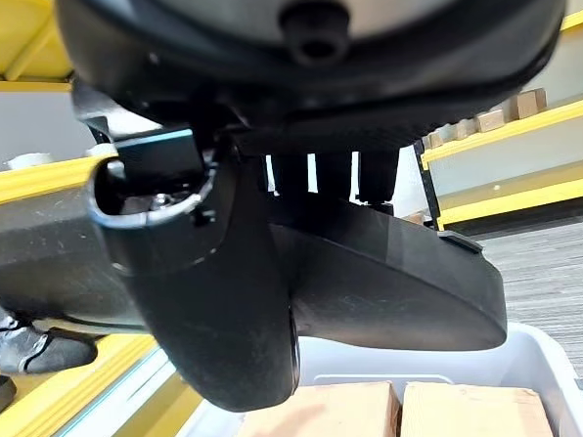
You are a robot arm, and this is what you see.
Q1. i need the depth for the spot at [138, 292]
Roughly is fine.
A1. 3 in

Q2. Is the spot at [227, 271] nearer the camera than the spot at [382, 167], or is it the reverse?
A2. The spot at [227, 271]

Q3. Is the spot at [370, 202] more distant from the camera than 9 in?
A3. No

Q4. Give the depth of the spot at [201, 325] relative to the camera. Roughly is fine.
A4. 3 in

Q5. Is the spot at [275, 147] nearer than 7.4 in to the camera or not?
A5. Yes

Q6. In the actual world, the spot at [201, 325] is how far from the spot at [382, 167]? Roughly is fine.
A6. 4 in

